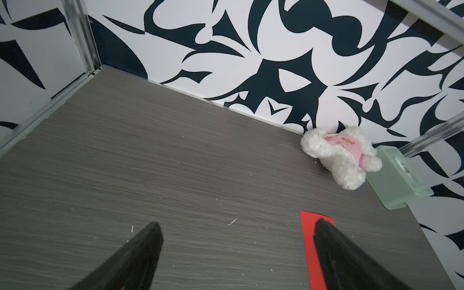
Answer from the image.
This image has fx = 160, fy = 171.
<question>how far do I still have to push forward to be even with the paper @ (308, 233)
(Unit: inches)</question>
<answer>7.7 inches in the pointing direction.</answer>
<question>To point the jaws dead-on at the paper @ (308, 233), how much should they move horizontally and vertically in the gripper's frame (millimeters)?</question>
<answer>Move the gripper 176 millimeters right and 285 millimeters down.</answer>
